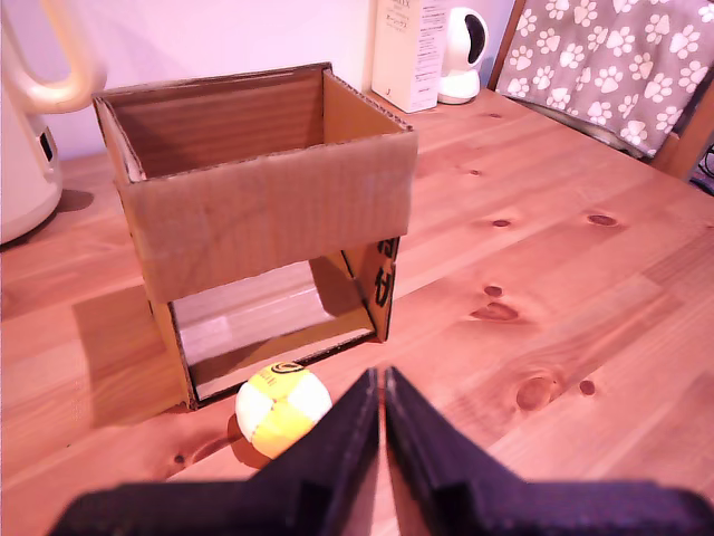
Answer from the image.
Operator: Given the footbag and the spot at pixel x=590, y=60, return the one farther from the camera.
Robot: The spot at pixel x=590, y=60
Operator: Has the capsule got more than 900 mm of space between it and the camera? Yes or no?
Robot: Not in frame
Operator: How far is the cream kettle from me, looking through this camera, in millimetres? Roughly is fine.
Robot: 412 mm
